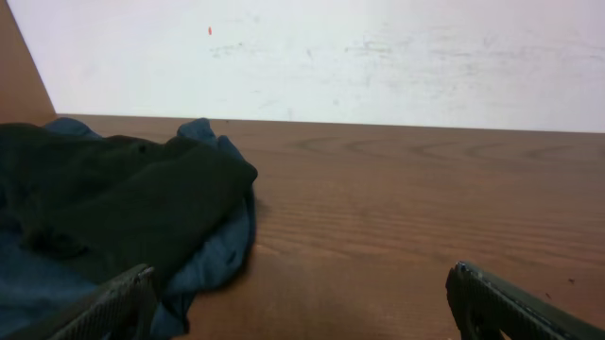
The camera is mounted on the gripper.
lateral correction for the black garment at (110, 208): Left
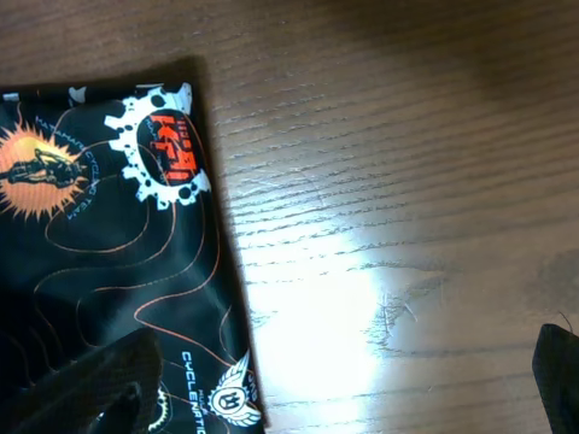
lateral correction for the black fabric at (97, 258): Left
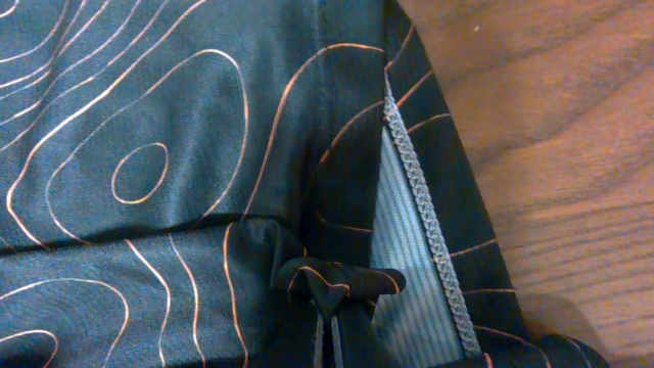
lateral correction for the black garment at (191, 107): Left
